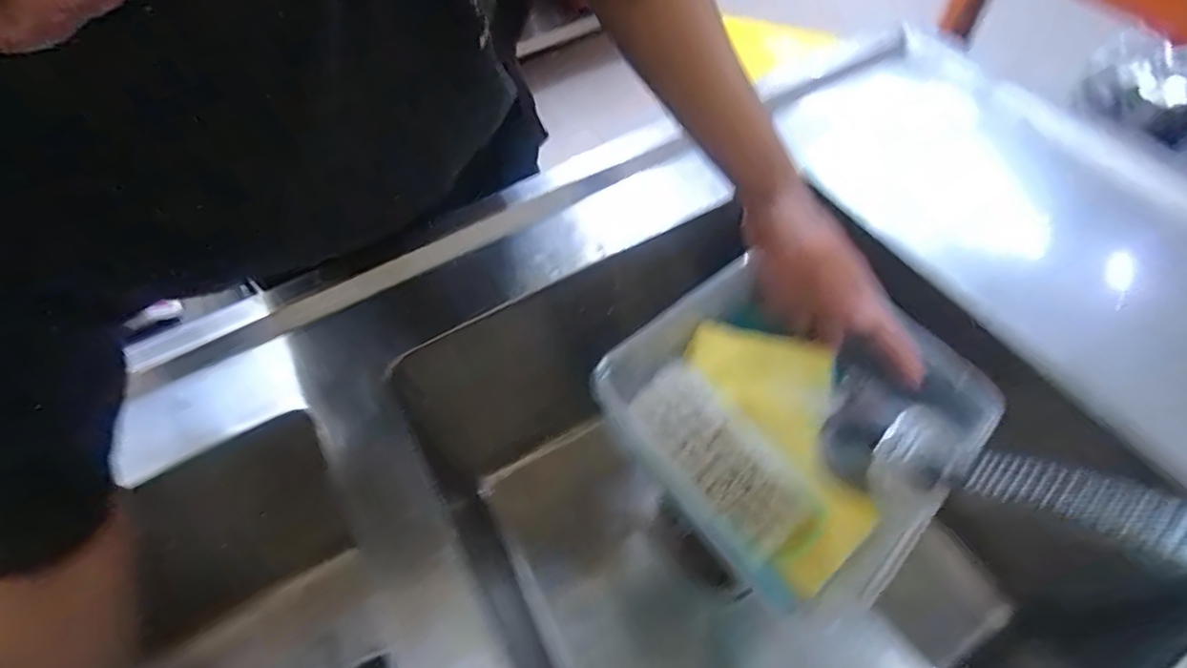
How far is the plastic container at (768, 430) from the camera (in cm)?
34.7
